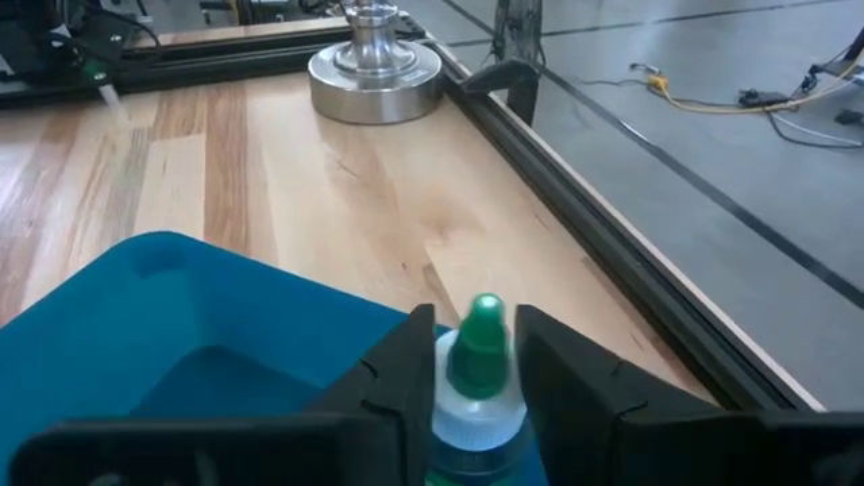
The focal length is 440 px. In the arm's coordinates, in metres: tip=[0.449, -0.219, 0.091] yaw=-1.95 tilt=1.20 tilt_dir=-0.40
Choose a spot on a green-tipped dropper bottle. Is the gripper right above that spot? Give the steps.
Green-tipped dropper bottle: at (473, 378)
Spot straight below the gripper: (442, 479)
Offset right in the picture ≈ -0.003 m
Offset up in the picture ≈ -0.020 m (measured in the arm's xy plane; from this camera angle, the point appears above the landing spot)
Picture right, in the arm's axes = (cos(yaw), sin(yaw)) = (cos(-1.95), sin(-1.95)) = (-0.370, -0.929)
Picture up, in the arm's axes = (-sin(yaw), cos(yaw)) = (0.929, -0.370)
Move = offset right × picture right + offset up × picture up = -0.003 × (-0.370, -0.929) + (-0.020) × (0.929, -0.370) = (-0.017, 0.010) m
Target = tip + move = (0.449, -0.219) + (-0.017, 0.010) = (0.432, -0.209) m
Length of the move = √((-0.017)² + 0.010²) = 0.01972 m
Lined up (within 0.02 m)? 0.01972 < 0.02, so yes
